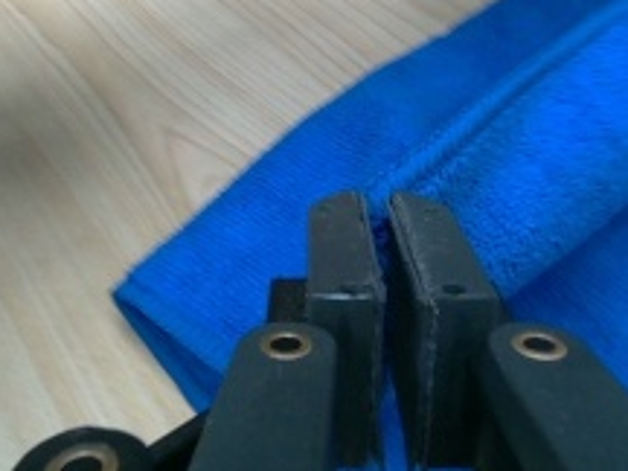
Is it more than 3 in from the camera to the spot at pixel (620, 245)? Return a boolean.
true
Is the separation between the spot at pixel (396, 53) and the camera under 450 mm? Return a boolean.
true
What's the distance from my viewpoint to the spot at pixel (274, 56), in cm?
It's roughly 24.4 cm from the lens.
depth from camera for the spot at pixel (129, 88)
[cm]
Its depth is about 24.4 cm.
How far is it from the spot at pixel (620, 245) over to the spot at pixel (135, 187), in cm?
roughly 15.4 cm
